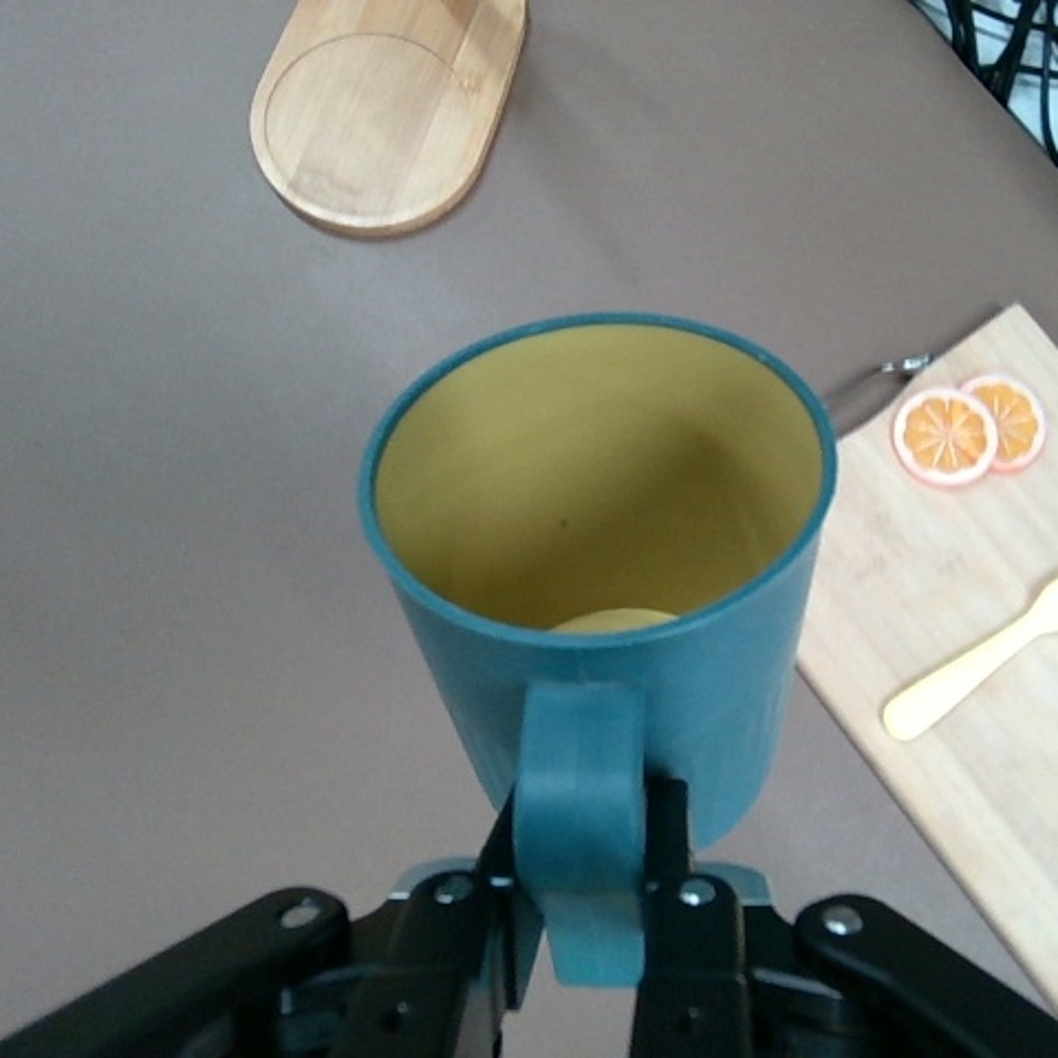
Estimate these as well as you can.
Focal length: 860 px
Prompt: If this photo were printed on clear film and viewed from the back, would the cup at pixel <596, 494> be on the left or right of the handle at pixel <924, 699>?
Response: right

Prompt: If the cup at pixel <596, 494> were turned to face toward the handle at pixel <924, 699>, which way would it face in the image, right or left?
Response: right

